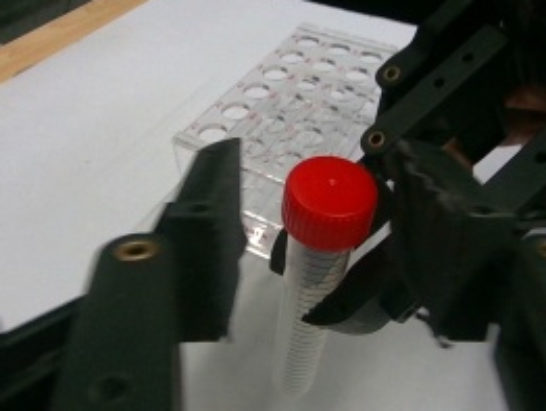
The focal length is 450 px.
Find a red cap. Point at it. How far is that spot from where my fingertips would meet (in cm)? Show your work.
Where the fingertips would meet: pixel (315, 191), depth ≈ 11.4 cm
Red cap: pixel (330, 192), depth ≈ 9.8 cm
Ahead = object depth - fingertip depth = 9.8 - 11.4 = -1.6 cm
Right of the fingertips ≈ 0.2 cm
Down from the fingertips ≈ -0.1 cm
Total distance = √(ahead² + right² + down²) = √((-1.6)² + 0.2² + (-0.1)²) = 1.6 cm
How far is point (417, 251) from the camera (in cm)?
8.4
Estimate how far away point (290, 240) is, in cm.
10.8
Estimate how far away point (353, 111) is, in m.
0.271
